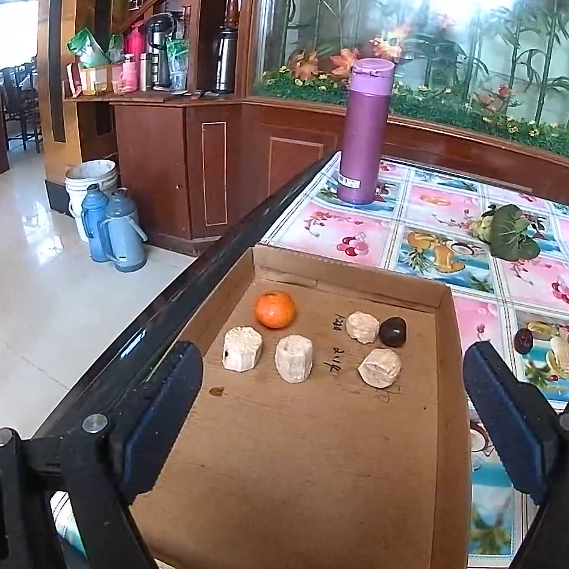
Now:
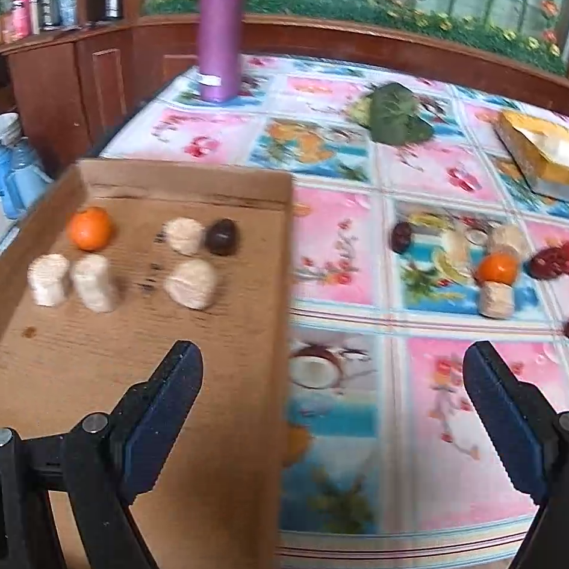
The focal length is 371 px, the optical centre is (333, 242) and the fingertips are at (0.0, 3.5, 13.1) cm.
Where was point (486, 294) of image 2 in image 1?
out of view
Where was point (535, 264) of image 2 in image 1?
out of view
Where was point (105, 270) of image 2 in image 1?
[310, 350]
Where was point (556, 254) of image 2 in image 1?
out of view
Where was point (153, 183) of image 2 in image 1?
[322, 276]
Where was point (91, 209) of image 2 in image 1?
[278, 293]
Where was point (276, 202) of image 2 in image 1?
[429, 306]
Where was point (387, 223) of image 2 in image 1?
[511, 329]
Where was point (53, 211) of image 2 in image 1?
[233, 287]
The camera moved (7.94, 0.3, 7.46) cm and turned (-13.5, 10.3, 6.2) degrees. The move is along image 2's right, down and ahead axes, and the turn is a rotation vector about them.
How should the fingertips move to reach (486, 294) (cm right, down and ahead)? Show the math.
Match in image 1: out of view, so can't triangulate
Estimated depth ≈ 25.1 cm
Right of the camera ≈ 11.1 cm
Down from the camera ≈ 3.8 cm
From the fingertips = (right, down, depth) − fingertips = (11.1, 3.8, 25.1) − (0.0, 3.5, 13.1) = (11.1, 0.3, 12.0) cm
Between the fingers? no
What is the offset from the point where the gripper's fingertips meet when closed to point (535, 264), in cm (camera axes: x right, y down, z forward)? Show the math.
Match in image 1: out of view, so can't triangulate
Estimated depth ≈ 28.5 cm
Right of the camera ≈ 17.4 cm
Down from the camera ≈ 1.9 cm
From the fingertips = (right, down, depth) − fingertips = (17.4, 1.9, 28.5) − (0.0, 3.5, 13.1) = (17.4, -1.6, 15.4) cm
Between the fingers? no
